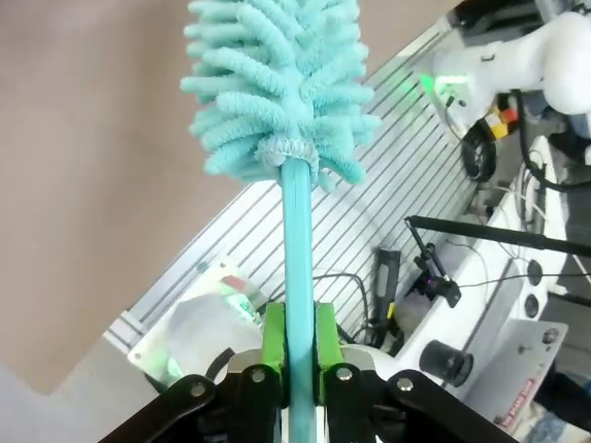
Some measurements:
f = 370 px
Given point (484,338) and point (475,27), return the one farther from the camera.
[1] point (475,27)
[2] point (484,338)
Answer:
1
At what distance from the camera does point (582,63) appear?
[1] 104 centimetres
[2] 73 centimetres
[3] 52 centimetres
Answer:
3
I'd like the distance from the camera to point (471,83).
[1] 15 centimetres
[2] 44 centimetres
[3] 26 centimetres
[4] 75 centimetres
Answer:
4
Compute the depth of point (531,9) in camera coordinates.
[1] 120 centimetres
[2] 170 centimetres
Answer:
2
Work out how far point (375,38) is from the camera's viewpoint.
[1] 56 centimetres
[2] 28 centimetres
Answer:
1
